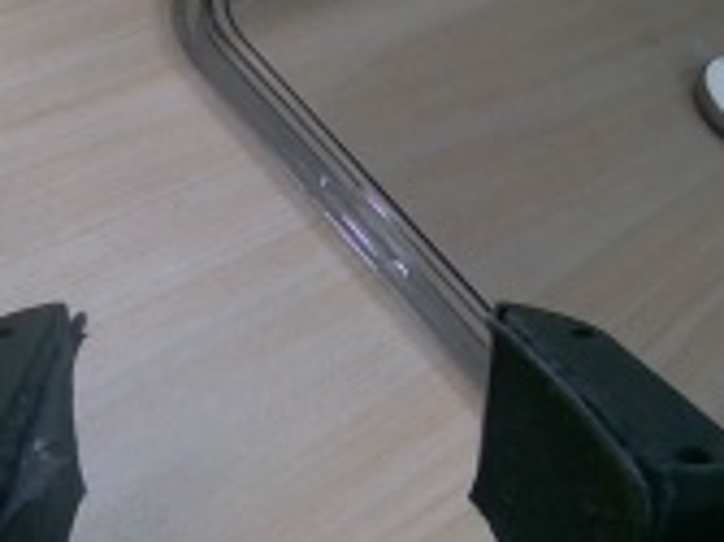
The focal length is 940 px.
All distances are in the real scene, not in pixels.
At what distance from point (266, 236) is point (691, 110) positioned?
152 mm

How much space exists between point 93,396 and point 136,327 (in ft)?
0.054

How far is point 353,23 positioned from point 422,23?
0.022 m

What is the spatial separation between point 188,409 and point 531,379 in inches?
3.22

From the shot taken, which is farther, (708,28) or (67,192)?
(708,28)

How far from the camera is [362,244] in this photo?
19.9cm

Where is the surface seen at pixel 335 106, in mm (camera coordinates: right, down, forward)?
(-7, -38, 222)

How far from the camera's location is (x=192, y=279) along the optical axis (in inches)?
6.92

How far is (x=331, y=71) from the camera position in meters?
0.228

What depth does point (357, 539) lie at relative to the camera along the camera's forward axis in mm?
160

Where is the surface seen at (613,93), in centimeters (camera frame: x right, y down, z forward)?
(6.6, -4.8, 27.5)

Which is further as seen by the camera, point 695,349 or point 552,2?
point 552,2

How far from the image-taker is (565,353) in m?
0.094

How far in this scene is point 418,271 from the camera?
202 mm

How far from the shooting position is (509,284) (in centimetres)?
21.3

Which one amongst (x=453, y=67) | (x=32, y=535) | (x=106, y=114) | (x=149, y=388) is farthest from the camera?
(x=453, y=67)

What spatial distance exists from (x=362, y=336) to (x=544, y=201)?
71mm

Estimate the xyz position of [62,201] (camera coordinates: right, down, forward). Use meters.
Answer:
(-0.057, -0.013, 0.173)

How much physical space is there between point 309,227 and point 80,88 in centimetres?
5.6

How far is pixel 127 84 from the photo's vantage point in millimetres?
197

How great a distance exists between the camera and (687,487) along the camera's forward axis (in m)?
0.075

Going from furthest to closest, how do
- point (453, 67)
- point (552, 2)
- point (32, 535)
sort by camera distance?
point (552, 2) → point (453, 67) → point (32, 535)

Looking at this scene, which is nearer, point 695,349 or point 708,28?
point 695,349
